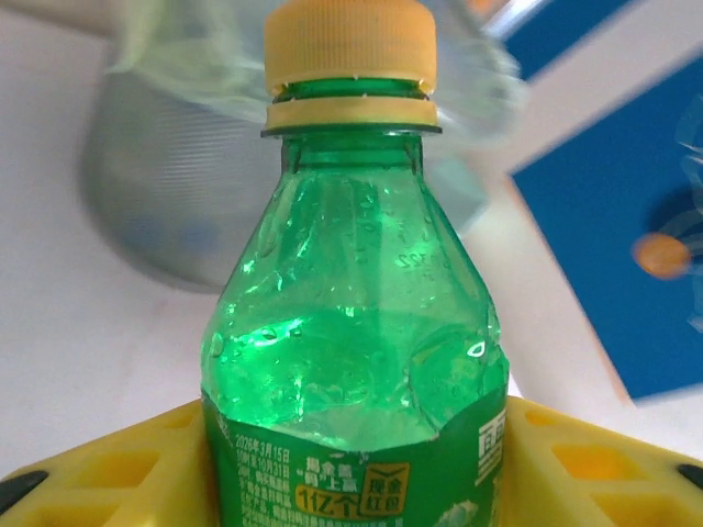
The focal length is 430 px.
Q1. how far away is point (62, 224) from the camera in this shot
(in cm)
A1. About 34.3 cm.

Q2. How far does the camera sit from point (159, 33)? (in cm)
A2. About 21.0 cm.

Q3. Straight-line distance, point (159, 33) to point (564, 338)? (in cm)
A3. About 71.5 cm.

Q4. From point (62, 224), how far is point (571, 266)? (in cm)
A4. About 68.8 cm.

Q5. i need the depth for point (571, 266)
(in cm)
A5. About 69.7 cm.

